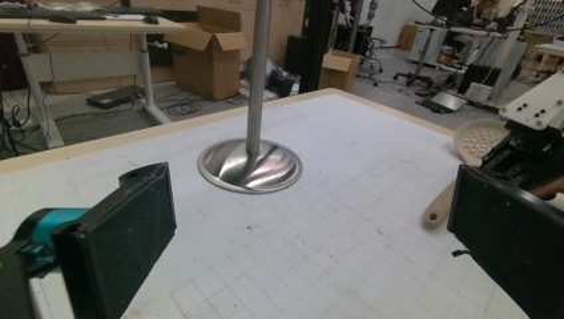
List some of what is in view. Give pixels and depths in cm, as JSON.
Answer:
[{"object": "spoon handle", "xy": [439, 205], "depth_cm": 34.7}]

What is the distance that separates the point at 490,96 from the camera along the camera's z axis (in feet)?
9.86

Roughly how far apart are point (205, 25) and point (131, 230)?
8.786 ft

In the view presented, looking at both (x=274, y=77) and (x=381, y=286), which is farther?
(x=274, y=77)

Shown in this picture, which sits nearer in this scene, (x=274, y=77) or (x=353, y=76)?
(x=274, y=77)

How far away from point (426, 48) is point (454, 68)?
0.46 meters

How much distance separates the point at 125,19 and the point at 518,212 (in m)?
1.76

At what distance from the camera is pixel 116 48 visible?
6.476 feet

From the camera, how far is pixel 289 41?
10.527ft

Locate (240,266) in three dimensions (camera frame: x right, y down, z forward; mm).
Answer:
(-37, 98, 261)

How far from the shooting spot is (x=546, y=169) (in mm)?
337

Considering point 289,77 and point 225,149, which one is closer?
point 225,149

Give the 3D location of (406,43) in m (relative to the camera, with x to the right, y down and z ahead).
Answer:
(2.016, -1.853, 4.600)

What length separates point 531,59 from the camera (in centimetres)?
345.0

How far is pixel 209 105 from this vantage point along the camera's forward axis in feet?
7.34

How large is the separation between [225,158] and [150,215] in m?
0.33

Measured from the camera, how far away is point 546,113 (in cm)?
31.2

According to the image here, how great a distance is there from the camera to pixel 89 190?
0.33 m
